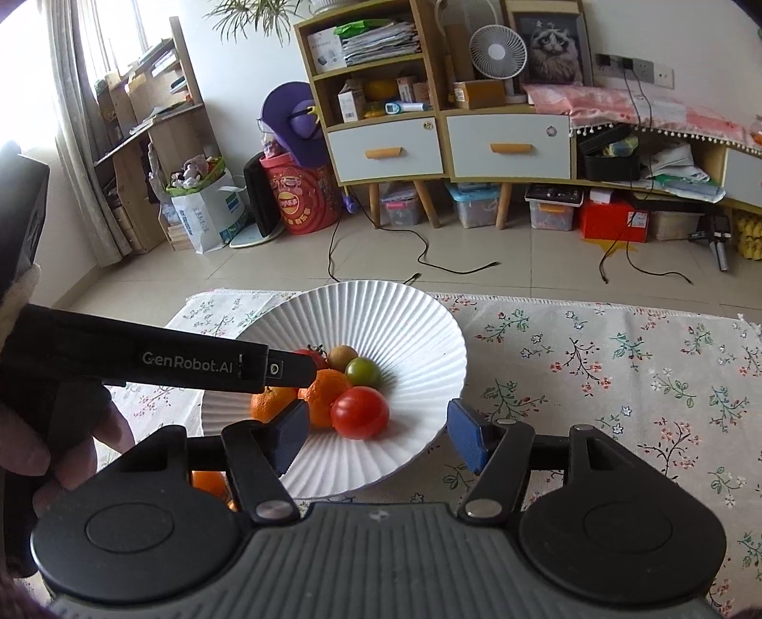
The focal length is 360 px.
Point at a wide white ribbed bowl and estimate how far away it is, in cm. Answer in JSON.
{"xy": [395, 325], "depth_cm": 29.6}
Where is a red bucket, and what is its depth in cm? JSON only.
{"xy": [308, 196], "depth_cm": 127.5}
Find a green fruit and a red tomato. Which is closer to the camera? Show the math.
Green fruit: at (363, 373), depth ≈ 26.2 cm
Red tomato: at (361, 409), depth ≈ 21.0 cm
Comparison: 21.0 < 26.2
Closer: red tomato
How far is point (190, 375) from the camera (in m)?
0.107
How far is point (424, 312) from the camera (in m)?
0.282
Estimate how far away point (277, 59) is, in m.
1.066
